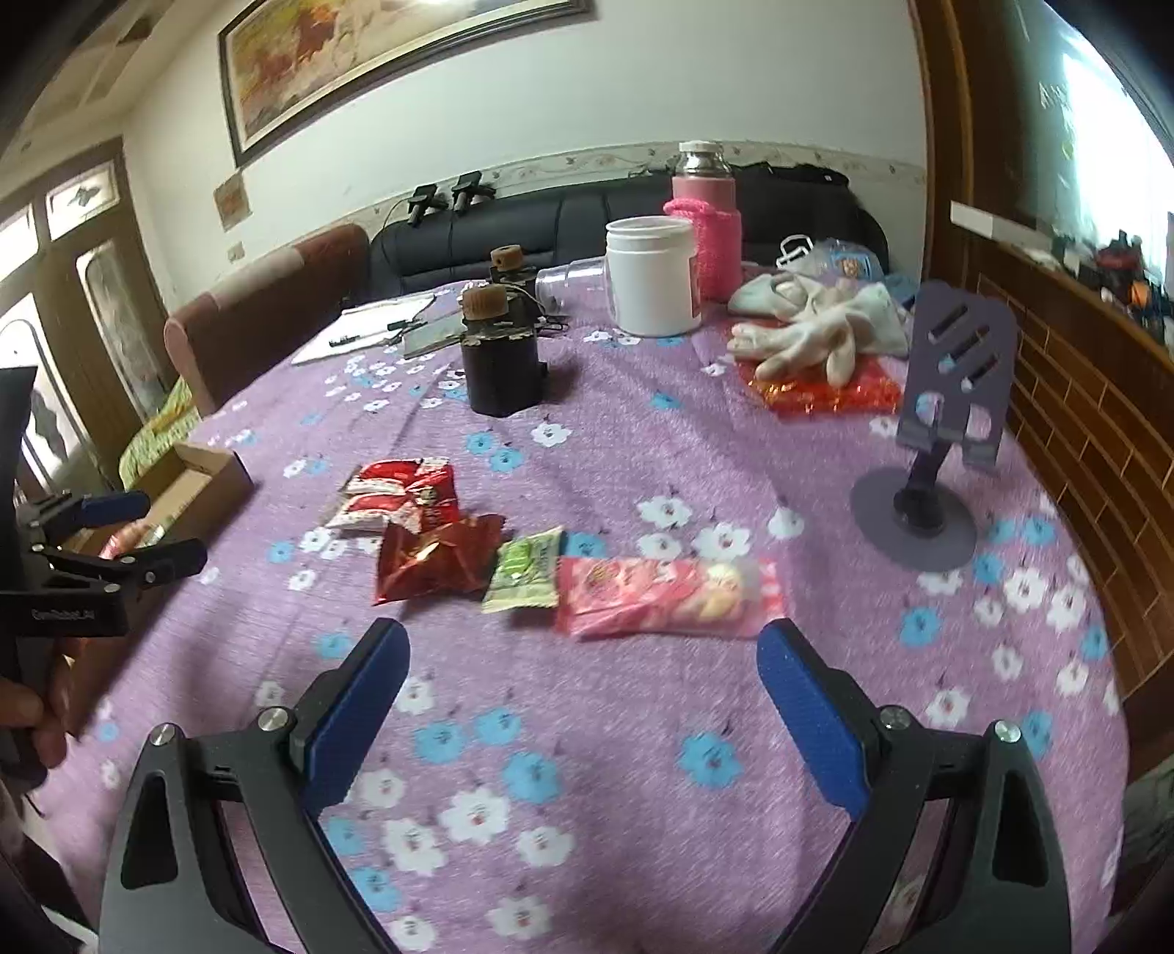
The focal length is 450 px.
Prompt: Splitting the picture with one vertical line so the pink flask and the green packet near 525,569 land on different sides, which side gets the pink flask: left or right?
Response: right

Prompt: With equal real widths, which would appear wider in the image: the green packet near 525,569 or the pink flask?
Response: the green packet

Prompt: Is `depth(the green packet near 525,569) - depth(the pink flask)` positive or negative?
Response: negative

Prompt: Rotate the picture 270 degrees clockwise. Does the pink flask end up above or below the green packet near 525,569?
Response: above

